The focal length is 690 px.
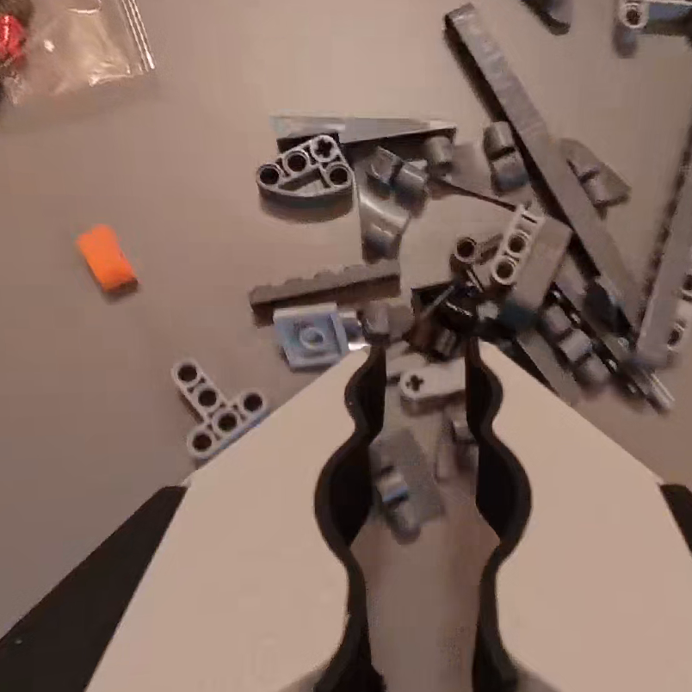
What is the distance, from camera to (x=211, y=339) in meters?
0.191

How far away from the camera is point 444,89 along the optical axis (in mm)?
202

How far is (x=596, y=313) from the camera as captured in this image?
0.182m

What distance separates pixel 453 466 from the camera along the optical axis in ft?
0.596

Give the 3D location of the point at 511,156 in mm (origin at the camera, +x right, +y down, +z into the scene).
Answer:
(47, -49, 190)

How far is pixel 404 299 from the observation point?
0.629 feet

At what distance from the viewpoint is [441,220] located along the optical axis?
0.640 feet

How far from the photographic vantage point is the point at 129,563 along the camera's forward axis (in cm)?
8.3

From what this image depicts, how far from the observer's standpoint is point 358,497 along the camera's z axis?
10.7cm

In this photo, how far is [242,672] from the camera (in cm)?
6.8
